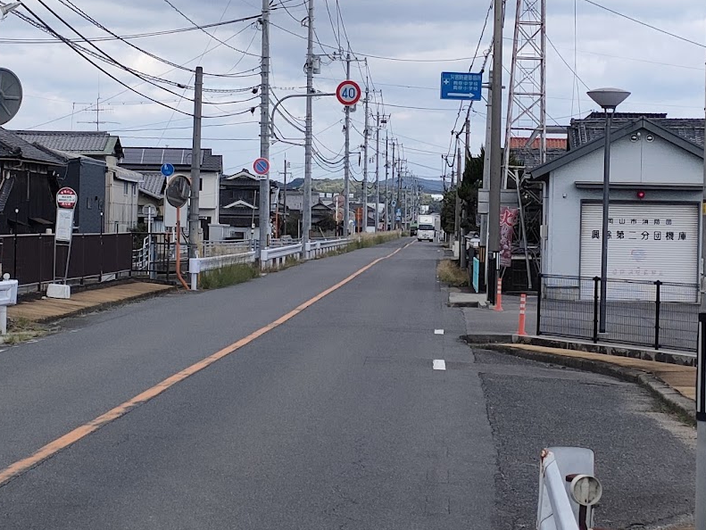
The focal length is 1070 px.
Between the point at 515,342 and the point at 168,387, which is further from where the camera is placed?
the point at 515,342

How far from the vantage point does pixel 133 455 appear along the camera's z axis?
846cm

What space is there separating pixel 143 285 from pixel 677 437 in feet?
69.8

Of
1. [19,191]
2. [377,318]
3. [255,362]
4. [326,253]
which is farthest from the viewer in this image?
[326,253]

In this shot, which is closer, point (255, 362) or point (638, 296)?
point (255, 362)

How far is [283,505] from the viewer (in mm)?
7222

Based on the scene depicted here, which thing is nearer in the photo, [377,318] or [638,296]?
[638,296]

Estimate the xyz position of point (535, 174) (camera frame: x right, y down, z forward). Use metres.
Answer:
(5.04, -2.52, 30.00)

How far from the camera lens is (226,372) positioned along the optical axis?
13.3 m

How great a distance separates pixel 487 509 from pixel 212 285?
24.9 meters

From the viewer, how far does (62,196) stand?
23.8 m

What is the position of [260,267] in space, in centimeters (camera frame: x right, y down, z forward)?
(-354, 9, 4082)

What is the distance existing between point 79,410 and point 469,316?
1446 centimetres

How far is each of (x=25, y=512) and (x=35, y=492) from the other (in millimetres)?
488

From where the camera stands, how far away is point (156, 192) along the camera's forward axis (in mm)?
69785

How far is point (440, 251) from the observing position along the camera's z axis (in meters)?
78.9

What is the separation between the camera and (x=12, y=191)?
36.6 m

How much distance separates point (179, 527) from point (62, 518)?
0.76 m

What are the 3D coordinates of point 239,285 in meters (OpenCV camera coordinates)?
(-3.54, 0.63, 33.39)

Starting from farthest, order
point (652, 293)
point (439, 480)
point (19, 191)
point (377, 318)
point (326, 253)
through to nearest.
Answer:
1. point (326, 253)
2. point (19, 191)
3. point (377, 318)
4. point (652, 293)
5. point (439, 480)

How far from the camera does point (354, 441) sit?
9.46 m

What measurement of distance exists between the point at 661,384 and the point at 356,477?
6.87 m

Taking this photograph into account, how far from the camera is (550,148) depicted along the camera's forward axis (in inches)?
2278
